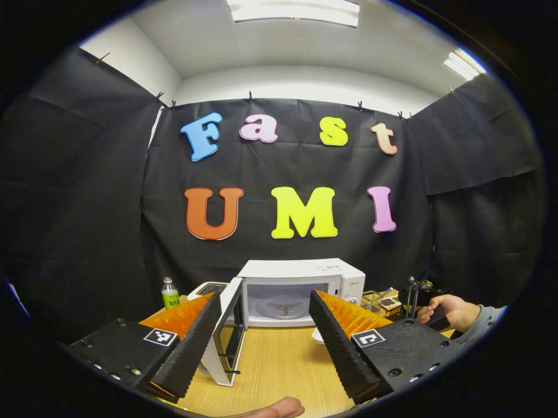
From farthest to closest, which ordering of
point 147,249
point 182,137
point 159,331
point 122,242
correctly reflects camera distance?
point 182,137
point 147,249
point 122,242
point 159,331

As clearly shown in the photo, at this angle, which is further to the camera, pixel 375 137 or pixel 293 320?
pixel 375 137

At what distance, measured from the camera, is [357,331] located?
0.074 m

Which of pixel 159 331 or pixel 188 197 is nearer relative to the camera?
pixel 159 331

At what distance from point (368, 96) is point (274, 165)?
1.166 m

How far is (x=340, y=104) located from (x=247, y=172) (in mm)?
882

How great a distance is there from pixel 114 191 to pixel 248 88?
117.3cm

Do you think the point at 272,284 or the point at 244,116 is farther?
the point at 244,116

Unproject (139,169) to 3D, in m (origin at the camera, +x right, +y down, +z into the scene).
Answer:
(-0.746, -0.248, 0.769)

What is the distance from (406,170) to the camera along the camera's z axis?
0.951 metres

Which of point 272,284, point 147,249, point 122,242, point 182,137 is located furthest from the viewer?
point 182,137

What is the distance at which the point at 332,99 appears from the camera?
1117 millimetres

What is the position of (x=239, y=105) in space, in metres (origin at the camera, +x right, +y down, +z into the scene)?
(-0.252, -0.770, 1.024)

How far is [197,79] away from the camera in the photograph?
1085 millimetres

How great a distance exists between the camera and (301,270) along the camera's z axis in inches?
23.03

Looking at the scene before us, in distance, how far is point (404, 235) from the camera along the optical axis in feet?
2.902

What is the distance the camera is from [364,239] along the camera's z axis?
2.905 feet

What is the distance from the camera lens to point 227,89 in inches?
42.09

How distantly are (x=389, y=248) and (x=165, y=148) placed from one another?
56.29 inches

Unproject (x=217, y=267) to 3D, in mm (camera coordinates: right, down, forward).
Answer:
(-296, 322, 826)

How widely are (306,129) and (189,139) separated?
2.289 feet

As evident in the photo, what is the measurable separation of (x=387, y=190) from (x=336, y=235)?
43.1 centimetres

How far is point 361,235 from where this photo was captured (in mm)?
891
